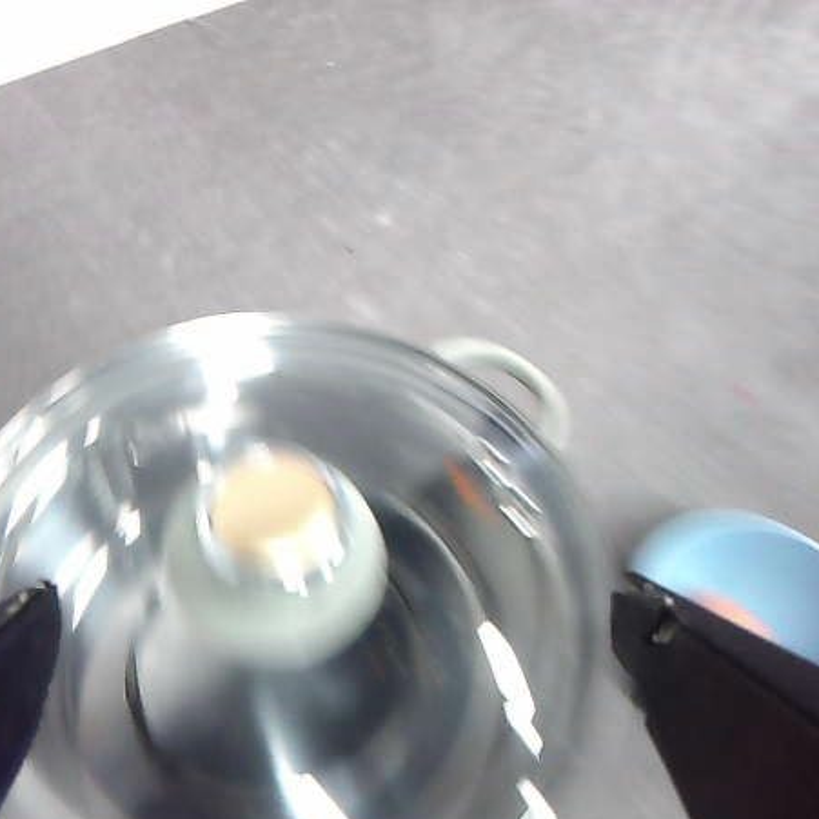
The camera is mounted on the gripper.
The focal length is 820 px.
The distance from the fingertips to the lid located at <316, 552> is 5 inches.
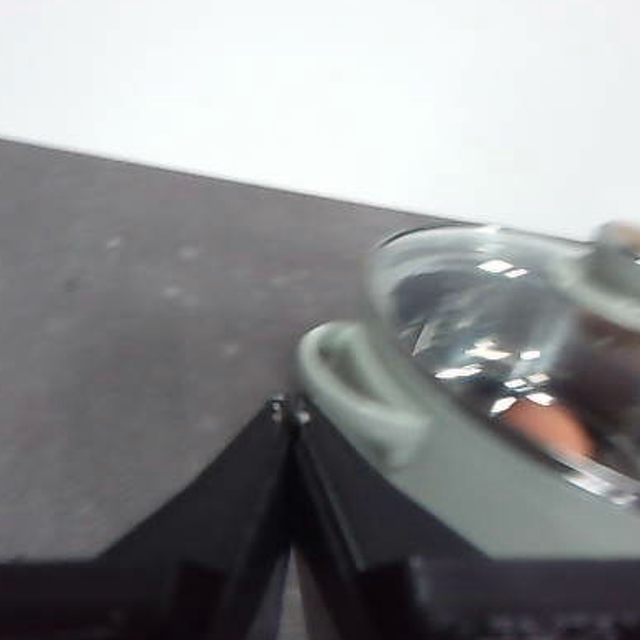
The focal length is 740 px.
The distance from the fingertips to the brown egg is 12 inches.
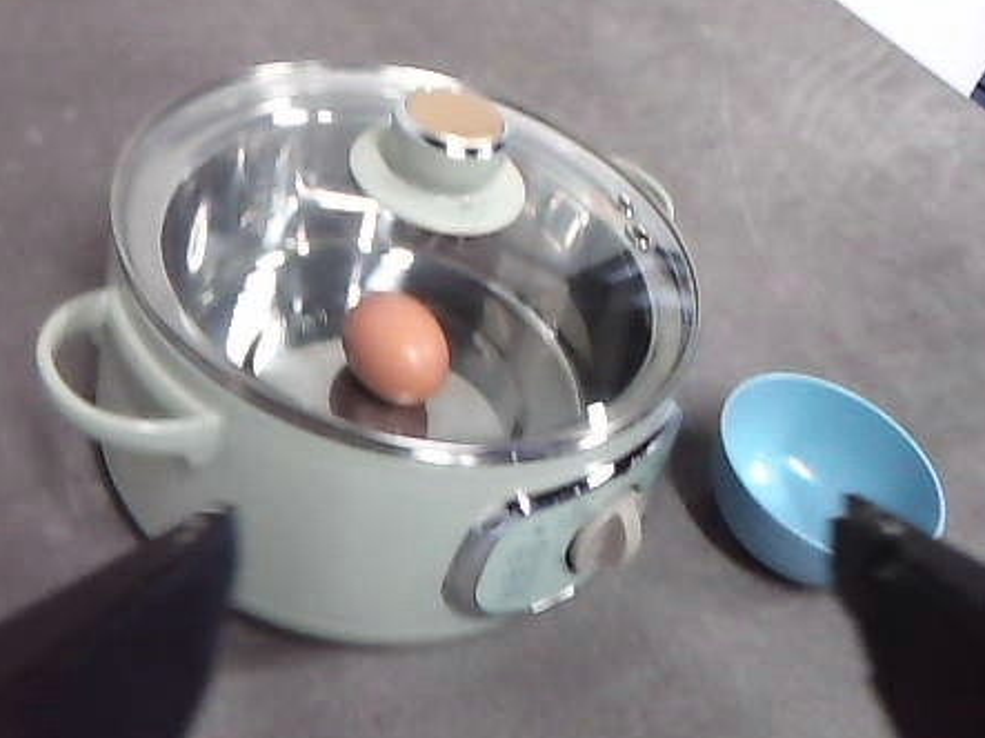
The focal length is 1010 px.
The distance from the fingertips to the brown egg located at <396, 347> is 13 inches.
